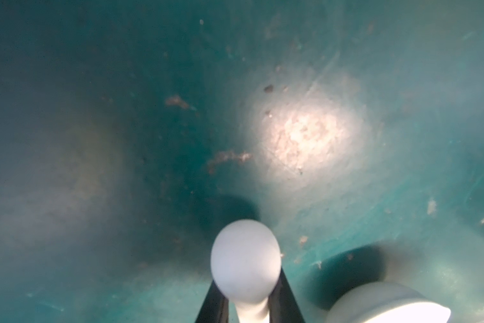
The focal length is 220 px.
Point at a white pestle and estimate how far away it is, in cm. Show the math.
Position in the image: (245, 257)
Edges: (211, 271), (280, 271)
Apparent size = 280 - 211 = 69 px
Real size ≈ 2.3 cm
Depth = focal length * real size / apparent size = 220 * 2.3 / 69 = 7.3 cm
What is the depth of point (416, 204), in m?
0.095
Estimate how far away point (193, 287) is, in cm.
9.6
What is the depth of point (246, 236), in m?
0.071
